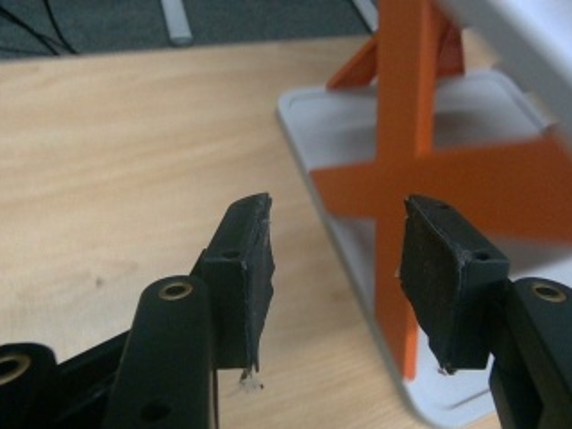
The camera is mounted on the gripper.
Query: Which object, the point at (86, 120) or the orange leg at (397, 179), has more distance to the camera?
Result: The point at (86, 120) is further.
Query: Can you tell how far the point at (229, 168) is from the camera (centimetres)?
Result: Estimated at 27.8 centimetres.
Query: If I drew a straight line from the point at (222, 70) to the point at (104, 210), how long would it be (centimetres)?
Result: Estimated: 16.0 centimetres.
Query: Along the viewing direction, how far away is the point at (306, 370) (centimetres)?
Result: I'd estimate 21.2 centimetres.
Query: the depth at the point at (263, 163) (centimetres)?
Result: Approximately 28.5 centimetres.
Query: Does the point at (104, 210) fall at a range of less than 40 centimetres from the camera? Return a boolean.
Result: true
